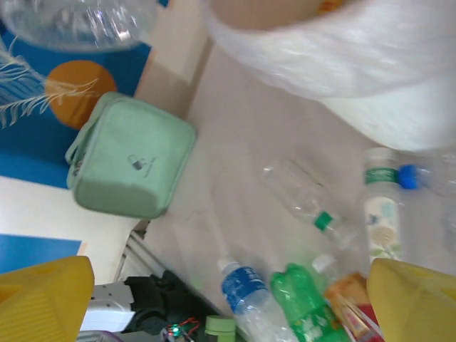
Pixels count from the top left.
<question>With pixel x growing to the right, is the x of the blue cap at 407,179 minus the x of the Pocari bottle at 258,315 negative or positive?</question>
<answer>positive</answer>
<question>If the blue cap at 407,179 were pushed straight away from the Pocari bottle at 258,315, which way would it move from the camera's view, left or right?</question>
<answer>right</answer>
